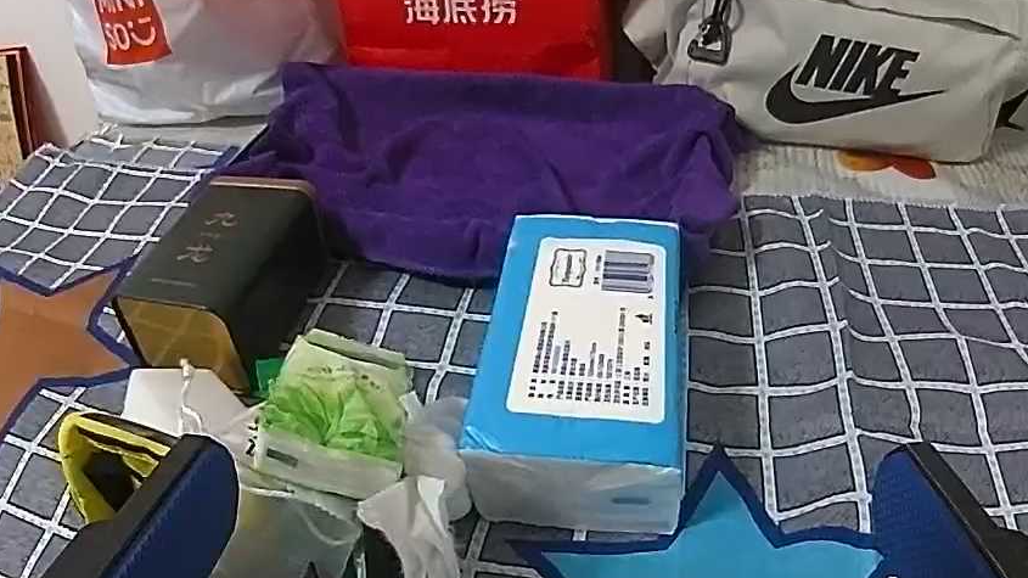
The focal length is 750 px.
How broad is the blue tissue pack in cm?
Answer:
9.0cm.
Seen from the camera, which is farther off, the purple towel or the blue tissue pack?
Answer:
The purple towel.
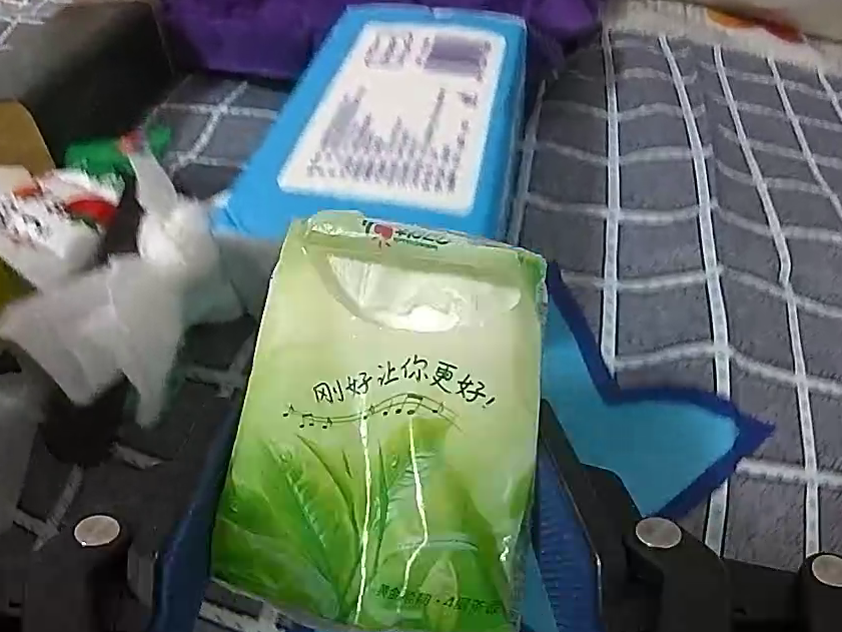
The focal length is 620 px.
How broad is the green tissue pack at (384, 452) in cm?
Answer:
5.0cm.
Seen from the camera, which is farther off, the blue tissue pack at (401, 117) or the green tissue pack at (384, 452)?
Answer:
The blue tissue pack.
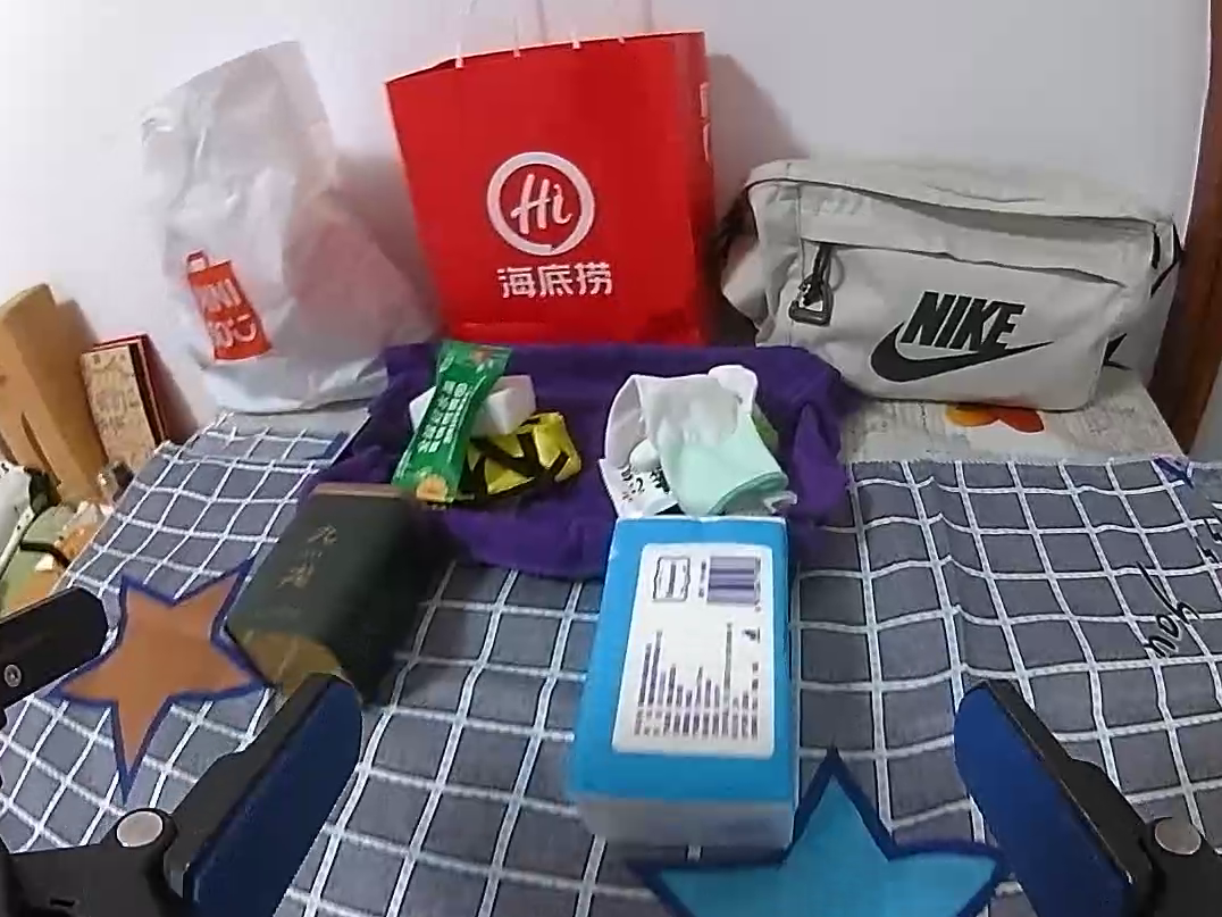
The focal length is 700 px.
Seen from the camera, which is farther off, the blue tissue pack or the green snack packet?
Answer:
The green snack packet.
